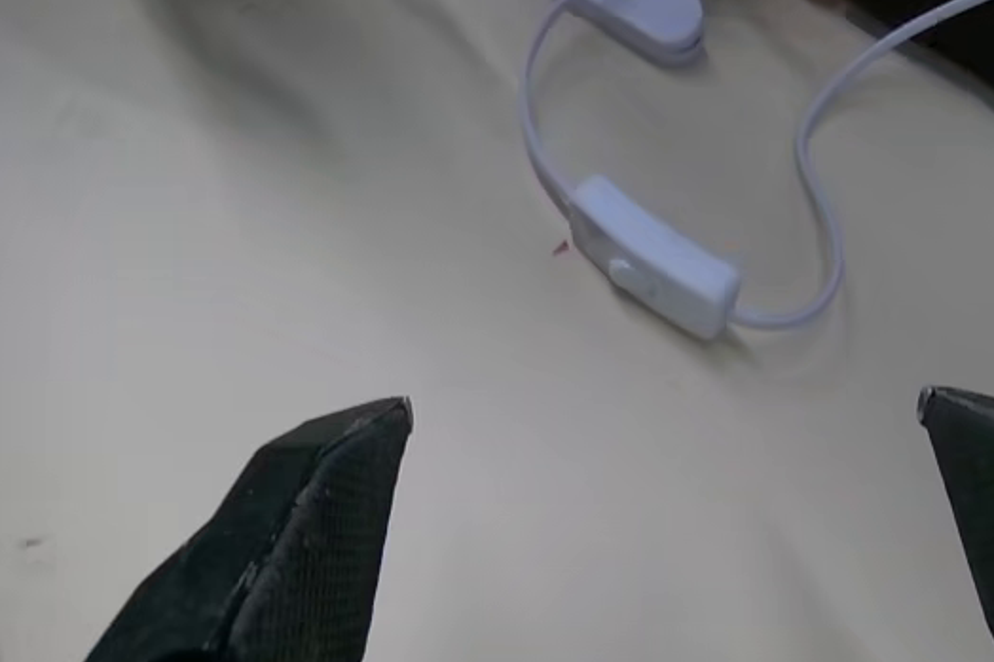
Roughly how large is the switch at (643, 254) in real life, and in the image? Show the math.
True size ~ 6.1 cm
Edges: (572, 205), (729, 314)
Size in pixels = sqrt((729 - 572)**2 + (314 - 205)**2) = 191 px
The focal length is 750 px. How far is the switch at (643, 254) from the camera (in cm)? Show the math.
Depth = focal length * true size / size in pixels = 750 * 6.1 / 191 = 24.0 cm
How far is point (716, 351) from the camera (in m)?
0.23
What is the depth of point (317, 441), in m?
0.08
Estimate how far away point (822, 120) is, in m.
0.29
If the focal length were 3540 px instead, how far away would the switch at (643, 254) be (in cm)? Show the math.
Depth = focal length * true size / size in pixels = 3540 * 6.1 / 191 = 113.1 cm
